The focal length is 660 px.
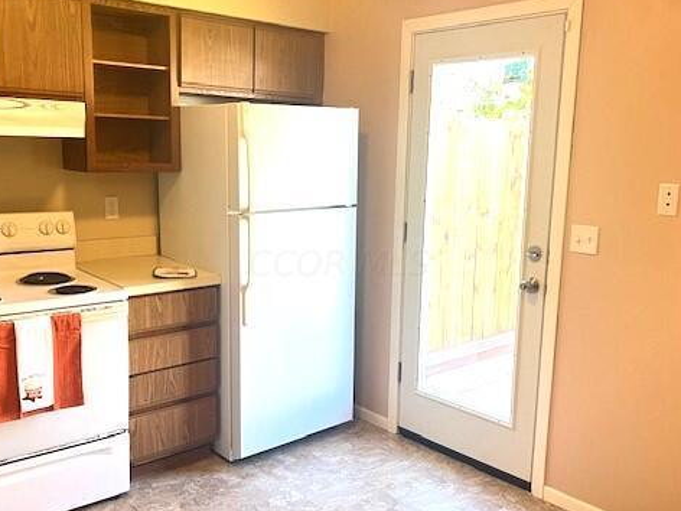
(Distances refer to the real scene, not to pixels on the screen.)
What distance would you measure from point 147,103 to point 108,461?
1.71m

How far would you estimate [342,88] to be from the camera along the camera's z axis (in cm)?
359

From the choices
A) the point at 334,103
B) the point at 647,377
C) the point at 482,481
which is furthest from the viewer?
the point at 334,103

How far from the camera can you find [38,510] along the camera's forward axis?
254 centimetres

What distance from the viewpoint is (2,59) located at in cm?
262

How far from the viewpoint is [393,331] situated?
3447mm

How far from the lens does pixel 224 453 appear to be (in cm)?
313

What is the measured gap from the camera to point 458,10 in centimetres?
296

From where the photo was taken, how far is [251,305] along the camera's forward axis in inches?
117

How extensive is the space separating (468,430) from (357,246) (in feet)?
3.69

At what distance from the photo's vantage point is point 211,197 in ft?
9.87

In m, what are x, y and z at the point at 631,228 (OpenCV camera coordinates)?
(1.09, -0.10, 2.46)

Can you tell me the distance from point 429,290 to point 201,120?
1.37 meters

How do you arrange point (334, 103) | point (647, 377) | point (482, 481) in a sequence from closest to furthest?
point (647, 377), point (482, 481), point (334, 103)

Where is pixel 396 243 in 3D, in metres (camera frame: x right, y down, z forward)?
(0.28, -0.06, 3.36)

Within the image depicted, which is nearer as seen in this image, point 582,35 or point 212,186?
point 582,35

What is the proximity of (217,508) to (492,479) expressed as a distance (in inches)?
48.8

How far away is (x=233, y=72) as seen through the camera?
3296 mm

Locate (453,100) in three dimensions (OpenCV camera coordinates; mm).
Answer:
(524, -718, 3047)

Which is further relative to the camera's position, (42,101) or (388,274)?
(388,274)

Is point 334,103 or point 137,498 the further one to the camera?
point 334,103

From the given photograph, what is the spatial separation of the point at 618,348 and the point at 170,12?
2.43 m

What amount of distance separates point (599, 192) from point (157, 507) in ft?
7.15
